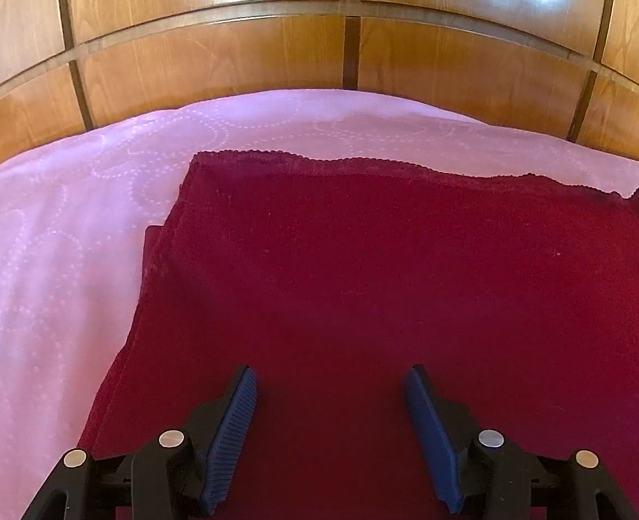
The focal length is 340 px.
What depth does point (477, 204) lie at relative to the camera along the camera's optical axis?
228 mm

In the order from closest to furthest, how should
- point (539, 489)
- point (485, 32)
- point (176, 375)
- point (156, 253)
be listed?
point (539, 489)
point (176, 375)
point (156, 253)
point (485, 32)

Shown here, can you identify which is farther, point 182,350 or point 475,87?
point 475,87

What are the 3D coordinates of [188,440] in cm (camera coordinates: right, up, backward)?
(-3.3, -4.4, -7.3)

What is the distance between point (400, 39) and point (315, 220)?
36.6cm

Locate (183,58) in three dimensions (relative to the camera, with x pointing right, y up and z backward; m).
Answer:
(-0.190, 0.284, -0.394)

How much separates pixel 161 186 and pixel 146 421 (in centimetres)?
21.8

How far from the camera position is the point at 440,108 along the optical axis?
488 millimetres

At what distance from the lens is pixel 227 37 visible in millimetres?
385

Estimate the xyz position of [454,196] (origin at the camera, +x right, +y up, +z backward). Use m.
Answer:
(0.097, 0.047, -0.232)

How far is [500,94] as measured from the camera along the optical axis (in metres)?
0.465

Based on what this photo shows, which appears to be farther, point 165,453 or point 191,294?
point 191,294

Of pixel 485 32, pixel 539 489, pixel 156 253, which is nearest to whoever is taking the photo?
pixel 539 489

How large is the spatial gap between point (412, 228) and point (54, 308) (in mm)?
249

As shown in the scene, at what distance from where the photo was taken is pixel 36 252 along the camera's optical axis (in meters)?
0.225

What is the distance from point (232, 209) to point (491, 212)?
18.2 centimetres

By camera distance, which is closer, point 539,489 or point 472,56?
point 539,489

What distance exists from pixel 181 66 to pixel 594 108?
2.330 feet

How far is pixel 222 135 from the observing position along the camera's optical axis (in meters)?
0.356

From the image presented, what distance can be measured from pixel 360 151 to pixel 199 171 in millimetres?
164

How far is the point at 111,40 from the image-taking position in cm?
34.4

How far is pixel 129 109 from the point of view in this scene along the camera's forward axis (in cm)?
42.6

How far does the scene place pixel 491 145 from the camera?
386mm
